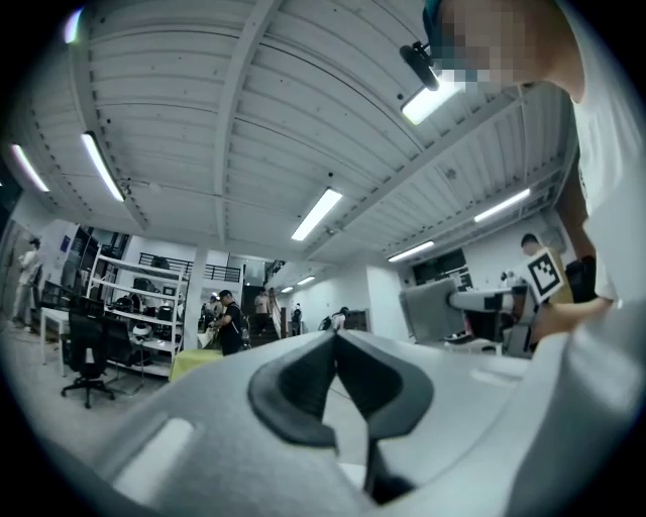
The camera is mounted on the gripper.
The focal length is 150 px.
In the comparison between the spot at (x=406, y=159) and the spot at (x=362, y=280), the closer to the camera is the spot at (x=406, y=159).
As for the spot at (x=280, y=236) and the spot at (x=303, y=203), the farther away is the spot at (x=280, y=236).
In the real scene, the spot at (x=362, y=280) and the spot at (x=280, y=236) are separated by 2.36 m, point to point.
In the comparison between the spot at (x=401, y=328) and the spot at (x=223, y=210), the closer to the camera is the spot at (x=223, y=210).
